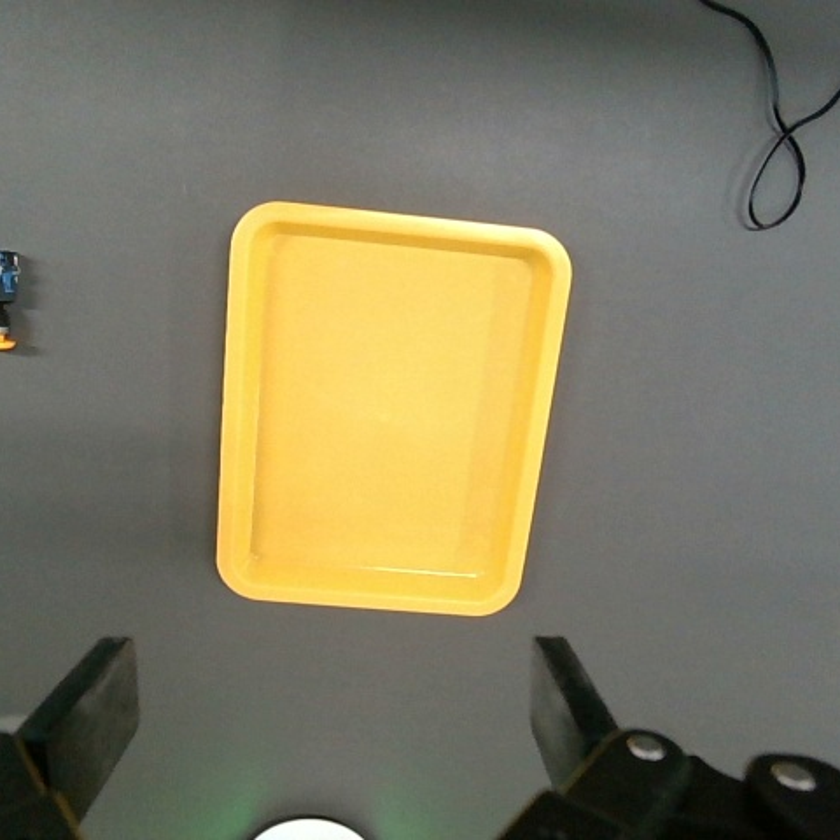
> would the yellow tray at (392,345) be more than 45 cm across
no
